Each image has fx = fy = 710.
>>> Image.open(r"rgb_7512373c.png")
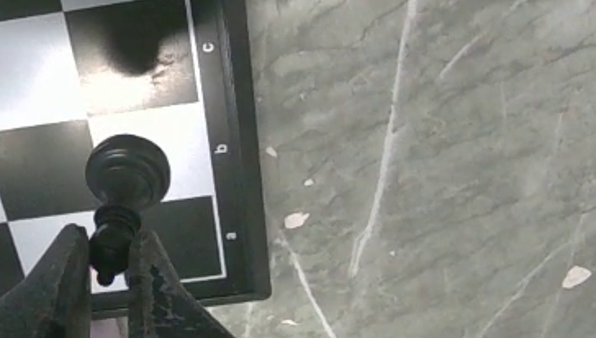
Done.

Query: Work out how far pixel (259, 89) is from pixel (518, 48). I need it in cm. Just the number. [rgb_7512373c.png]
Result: 7.7
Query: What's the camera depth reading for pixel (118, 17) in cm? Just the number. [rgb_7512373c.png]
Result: 17.8
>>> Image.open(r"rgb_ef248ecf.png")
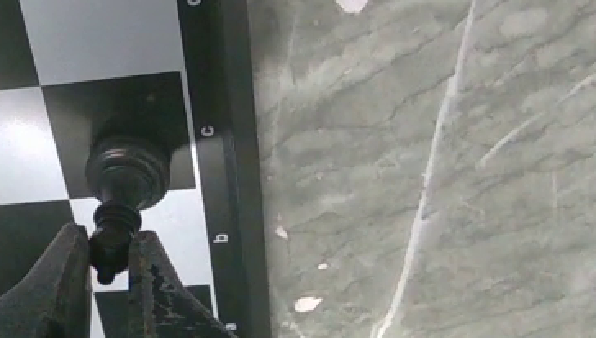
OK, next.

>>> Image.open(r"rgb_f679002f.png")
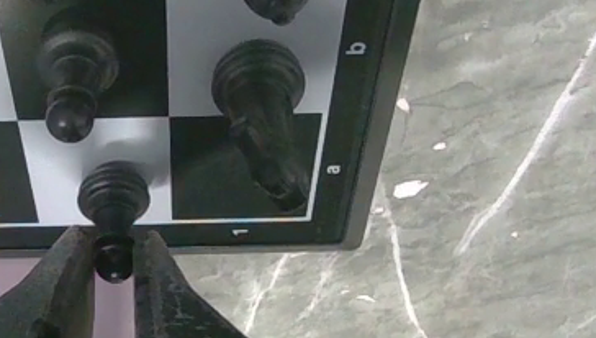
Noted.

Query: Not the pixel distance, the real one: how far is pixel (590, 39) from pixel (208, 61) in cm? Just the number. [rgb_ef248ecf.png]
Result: 9.0
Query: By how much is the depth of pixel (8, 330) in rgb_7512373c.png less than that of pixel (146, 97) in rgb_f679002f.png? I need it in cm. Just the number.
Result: 5.6
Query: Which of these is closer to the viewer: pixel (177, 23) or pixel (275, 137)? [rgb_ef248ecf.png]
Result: pixel (177, 23)
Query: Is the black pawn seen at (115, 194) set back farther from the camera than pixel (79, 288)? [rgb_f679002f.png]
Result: Yes.
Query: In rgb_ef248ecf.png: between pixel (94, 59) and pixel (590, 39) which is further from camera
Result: pixel (590, 39)
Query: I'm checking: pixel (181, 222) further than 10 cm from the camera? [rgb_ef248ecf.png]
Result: Yes.
